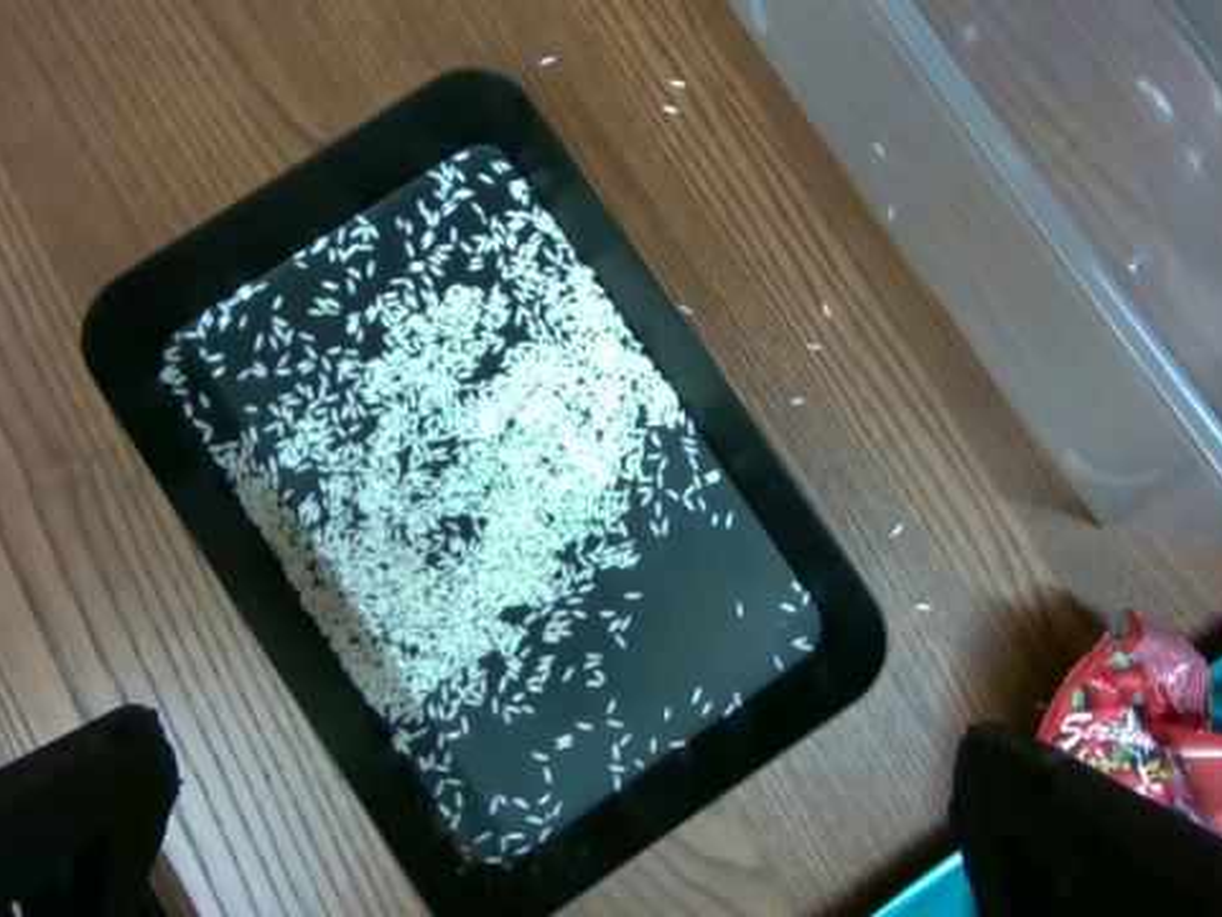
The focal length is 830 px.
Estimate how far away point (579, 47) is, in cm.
34.9
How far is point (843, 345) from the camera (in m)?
0.34
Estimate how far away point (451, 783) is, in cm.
31.6
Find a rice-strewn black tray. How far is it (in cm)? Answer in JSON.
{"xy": [719, 648], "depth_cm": 32.3}
